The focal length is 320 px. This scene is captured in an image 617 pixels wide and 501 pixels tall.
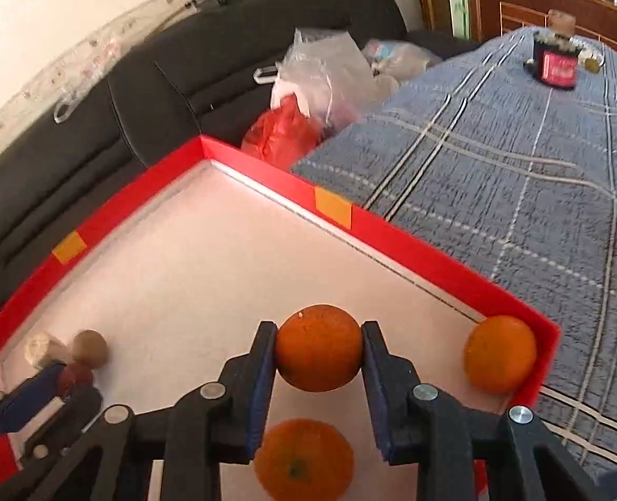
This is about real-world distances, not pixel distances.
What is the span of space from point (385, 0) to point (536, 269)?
4.062 feet

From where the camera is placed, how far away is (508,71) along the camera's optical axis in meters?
0.27

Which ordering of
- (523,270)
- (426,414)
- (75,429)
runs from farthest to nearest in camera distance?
(523,270) → (75,429) → (426,414)

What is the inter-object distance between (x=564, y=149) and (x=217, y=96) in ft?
2.85

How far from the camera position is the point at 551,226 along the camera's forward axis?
154 millimetres

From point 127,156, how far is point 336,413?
0.92m

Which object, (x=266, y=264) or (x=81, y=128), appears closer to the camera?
(x=266, y=264)

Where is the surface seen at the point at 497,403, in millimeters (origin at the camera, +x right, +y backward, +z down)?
(78, -107, 64)

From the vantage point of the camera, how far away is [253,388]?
0.08m

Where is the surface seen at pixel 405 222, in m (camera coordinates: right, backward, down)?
(0.057, -0.185, -0.016)

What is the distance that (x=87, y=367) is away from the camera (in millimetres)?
138

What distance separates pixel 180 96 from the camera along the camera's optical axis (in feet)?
2.58

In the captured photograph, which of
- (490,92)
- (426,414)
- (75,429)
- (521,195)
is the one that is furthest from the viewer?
(490,92)

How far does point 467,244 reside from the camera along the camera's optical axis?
0.17 m

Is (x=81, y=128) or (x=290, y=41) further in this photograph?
(x=290, y=41)

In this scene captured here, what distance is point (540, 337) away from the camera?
100 mm

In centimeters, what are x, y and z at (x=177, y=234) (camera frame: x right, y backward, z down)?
(-8.8, -20.4, -1.1)

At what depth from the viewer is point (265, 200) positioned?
0.21m

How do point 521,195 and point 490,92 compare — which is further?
point 490,92

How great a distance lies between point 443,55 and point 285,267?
1.04m

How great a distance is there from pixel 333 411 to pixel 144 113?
0.91 meters

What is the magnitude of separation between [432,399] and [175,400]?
11.8cm

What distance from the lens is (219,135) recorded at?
0.86 meters
